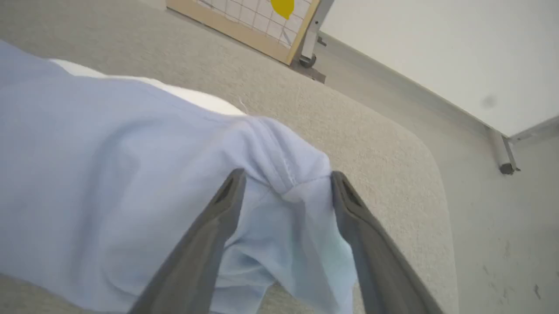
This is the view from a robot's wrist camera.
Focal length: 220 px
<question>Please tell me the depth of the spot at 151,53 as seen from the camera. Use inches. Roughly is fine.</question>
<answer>9</answer>
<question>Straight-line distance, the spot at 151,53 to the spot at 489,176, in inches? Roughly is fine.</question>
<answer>49</answer>
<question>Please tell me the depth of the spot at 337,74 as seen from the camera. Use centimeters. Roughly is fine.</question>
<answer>89</answer>
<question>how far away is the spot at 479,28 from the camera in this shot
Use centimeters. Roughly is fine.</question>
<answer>70</answer>
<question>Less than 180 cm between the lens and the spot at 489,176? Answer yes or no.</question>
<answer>Yes.</answer>
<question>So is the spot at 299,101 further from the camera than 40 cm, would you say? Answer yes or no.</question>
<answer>No.</answer>
